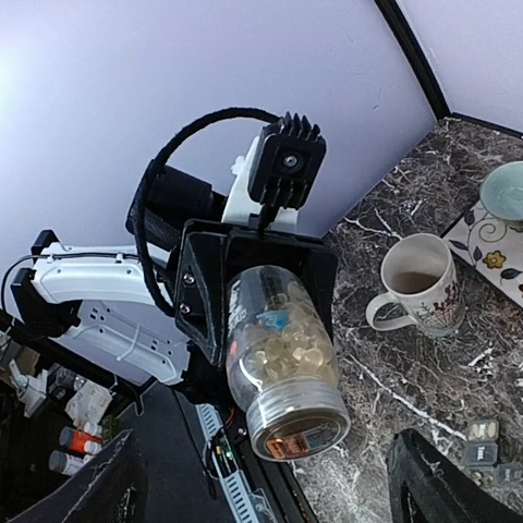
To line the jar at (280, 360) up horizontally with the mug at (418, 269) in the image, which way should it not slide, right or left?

Left.

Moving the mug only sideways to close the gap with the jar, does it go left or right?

Left.

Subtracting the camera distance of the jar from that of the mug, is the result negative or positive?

Positive.

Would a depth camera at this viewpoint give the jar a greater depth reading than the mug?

No.

